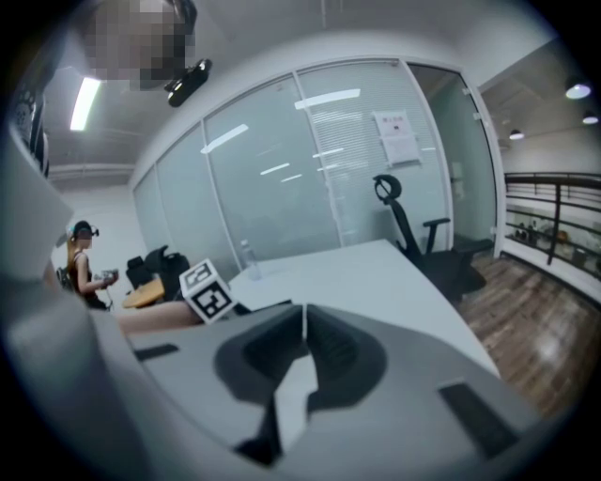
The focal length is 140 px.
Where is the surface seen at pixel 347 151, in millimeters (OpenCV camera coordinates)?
(355, -689, 1006)

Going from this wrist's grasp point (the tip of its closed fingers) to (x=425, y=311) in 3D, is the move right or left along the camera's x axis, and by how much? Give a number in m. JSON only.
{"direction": "right", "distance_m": 0.325}

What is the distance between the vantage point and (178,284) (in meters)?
0.689

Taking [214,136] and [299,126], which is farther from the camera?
[214,136]

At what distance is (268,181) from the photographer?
1.176 m

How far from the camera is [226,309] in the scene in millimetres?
203

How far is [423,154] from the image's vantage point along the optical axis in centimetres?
88.1

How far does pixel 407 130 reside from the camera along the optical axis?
85.2 centimetres

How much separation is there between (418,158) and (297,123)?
106.8 centimetres

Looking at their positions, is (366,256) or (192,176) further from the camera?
(192,176)

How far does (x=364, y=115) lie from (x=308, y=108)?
47.7 centimetres

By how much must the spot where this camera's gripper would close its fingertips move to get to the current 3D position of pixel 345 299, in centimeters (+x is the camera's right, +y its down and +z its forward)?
(14.5, 15.4, 33.3)

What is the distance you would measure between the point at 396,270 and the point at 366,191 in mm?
769

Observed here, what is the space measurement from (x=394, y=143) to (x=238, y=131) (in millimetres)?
1411

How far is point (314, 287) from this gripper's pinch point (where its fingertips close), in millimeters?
477

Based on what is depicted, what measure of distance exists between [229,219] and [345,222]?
1118mm

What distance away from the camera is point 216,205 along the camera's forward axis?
1323 mm

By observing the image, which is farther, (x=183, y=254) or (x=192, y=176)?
(x=183, y=254)

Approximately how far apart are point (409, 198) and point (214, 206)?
1863mm

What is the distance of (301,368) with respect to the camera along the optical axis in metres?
0.243

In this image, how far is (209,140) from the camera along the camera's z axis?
116.2cm

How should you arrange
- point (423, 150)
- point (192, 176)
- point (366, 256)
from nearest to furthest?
point (366, 256), point (423, 150), point (192, 176)

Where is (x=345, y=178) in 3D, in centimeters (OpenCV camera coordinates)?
(33.4, -47.1, 106.6)

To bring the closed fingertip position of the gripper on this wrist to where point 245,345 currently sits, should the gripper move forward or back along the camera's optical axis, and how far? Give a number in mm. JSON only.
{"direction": "back", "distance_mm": 52}

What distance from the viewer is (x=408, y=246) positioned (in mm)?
687

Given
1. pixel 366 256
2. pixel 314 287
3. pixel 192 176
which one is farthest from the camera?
pixel 192 176

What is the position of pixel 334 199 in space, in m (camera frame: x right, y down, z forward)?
(0.255, -0.310, 1.120)
